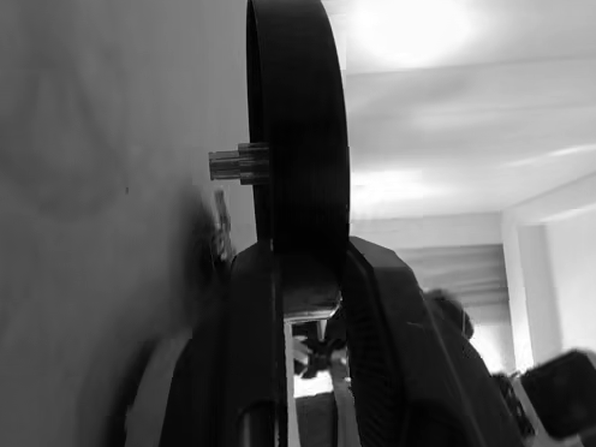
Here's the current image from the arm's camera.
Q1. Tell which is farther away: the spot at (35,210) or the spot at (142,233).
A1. The spot at (142,233).

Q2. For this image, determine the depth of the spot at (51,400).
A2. 10.0cm.

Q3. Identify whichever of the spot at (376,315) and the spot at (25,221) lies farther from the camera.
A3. The spot at (25,221).

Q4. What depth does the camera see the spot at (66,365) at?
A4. 10.6cm.

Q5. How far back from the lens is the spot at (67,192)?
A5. 10.9cm.

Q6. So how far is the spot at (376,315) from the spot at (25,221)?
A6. 7.1cm.

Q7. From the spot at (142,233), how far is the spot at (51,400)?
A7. 6.5cm.

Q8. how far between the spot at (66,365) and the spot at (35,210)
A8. 3.7cm.

